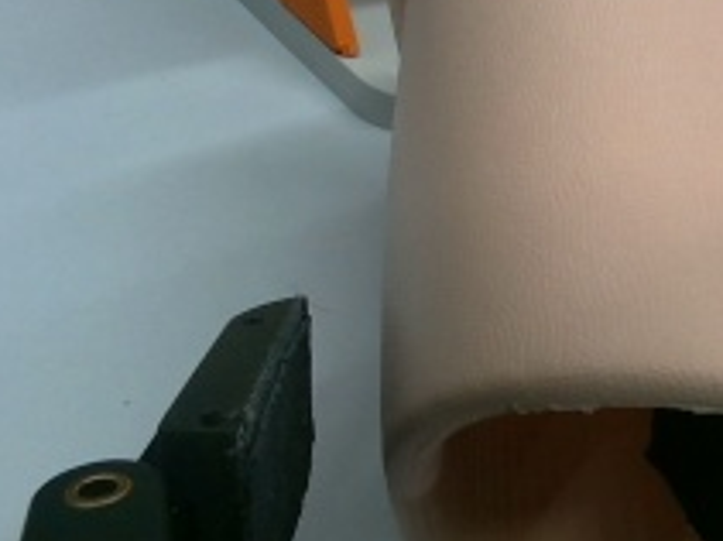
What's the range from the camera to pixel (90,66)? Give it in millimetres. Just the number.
233

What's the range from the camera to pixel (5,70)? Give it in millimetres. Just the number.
229

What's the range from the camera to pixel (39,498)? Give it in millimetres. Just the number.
68

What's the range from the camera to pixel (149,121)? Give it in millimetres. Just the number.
216

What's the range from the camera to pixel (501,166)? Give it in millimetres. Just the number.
79

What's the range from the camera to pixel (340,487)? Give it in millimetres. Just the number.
140

